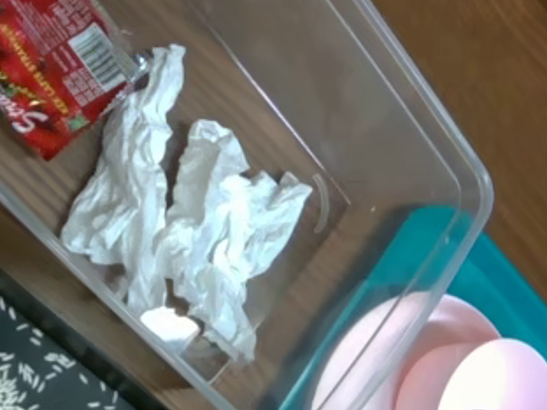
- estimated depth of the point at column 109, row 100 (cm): 27
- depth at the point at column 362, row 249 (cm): 40
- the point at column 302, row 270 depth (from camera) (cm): 37
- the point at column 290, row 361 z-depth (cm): 36
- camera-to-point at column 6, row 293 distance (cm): 28
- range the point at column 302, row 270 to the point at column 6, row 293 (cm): 18
